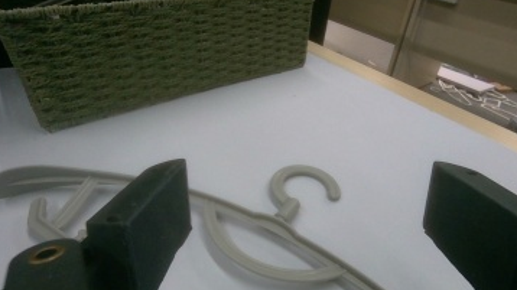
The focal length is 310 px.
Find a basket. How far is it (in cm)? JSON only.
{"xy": [109, 56], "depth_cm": 32.7}
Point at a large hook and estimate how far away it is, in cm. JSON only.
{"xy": [288, 204], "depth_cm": 26.5}
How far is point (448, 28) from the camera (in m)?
1.535
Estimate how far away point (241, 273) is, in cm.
22.0
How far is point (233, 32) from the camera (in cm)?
40.9
